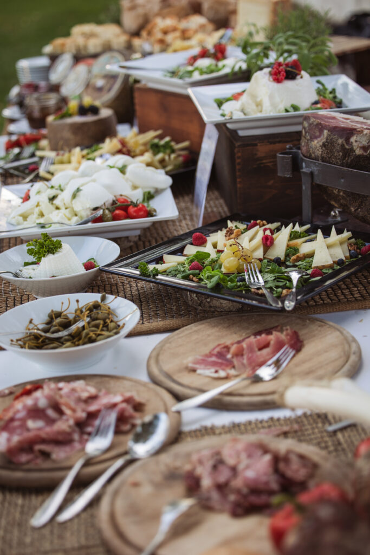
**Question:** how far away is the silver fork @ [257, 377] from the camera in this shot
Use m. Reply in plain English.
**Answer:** Estimated at 1.172m.

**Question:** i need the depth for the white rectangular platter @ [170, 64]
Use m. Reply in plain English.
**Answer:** 2.285m or so.

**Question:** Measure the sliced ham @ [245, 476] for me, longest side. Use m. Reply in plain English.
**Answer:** Roughly 0.146m.

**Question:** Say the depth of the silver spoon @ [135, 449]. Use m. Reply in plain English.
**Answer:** Looks like 1.079m.

